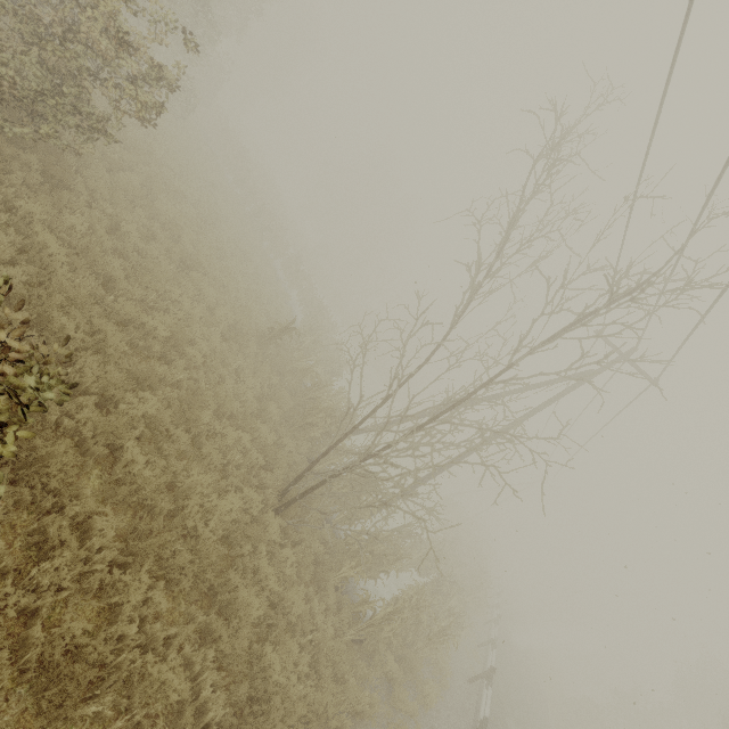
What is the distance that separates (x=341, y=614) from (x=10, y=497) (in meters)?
7.34

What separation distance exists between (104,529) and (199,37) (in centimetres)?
2451

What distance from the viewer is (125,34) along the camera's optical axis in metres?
6.35

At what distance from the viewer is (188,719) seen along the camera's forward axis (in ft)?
14.6

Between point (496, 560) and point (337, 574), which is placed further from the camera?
point (496, 560)

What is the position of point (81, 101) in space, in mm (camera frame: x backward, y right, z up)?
(-7383, -5733, 5318)

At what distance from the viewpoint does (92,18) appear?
21.7 feet

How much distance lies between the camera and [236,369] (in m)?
11.6

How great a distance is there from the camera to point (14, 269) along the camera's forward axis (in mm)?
5484

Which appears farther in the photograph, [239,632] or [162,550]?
[239,632]

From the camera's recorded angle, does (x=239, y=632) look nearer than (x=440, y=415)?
Yes

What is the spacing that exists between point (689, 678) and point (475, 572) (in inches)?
1065

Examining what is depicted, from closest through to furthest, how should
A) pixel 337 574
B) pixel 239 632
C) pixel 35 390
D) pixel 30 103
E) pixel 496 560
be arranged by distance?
1. pixel 35 390
2. pixel 239 632
3. pixel 30 103
4. pixel 337 574
5. pixel 496 560

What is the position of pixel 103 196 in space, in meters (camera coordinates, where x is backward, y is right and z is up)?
(-9.16, -6.57, 4.22)

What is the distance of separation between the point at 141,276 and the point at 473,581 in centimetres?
2401

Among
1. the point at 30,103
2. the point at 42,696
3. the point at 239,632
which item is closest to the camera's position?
the point at 42,696

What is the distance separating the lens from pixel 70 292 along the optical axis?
627 centimetres

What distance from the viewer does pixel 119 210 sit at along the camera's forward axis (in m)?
9.62
